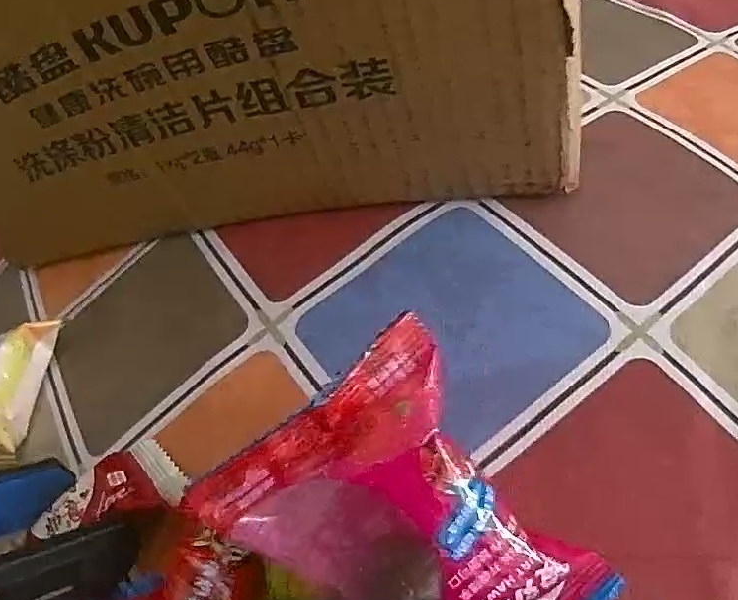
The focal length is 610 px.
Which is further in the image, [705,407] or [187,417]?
[187,417]

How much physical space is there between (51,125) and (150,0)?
60 mm

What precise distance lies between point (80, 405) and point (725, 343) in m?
0.20

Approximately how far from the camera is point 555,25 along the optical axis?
133 mm

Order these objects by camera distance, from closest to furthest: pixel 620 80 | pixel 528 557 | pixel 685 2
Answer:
pixel 528 557 < pixel 620 80 < pixel 685 2

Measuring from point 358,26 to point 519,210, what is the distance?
7.7cm

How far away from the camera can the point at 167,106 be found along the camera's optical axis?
0.17m

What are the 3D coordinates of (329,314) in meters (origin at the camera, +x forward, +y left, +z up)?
(0.179, 0.012, -0.004)

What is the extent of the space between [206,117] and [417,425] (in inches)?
4.49

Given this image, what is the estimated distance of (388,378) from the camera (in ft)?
0.36

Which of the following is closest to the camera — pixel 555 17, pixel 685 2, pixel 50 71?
pixel 555 17

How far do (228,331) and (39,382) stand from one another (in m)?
0.08

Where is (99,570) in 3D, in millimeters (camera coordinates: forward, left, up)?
(127, 68, -61)

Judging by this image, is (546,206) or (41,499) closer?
(41,499)

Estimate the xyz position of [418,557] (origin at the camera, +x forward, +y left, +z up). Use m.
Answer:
(0.103, -0.009, -0.046)

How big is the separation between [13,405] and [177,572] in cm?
9.6

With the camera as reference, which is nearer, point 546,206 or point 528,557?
point 528,557

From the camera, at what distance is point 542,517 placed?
5.00 inches

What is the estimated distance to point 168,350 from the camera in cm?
19.0

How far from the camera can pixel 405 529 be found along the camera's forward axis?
10.4cm

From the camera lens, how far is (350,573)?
4.07 inches

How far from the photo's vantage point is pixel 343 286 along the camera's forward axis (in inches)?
7.26

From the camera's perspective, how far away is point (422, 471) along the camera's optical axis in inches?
4.22
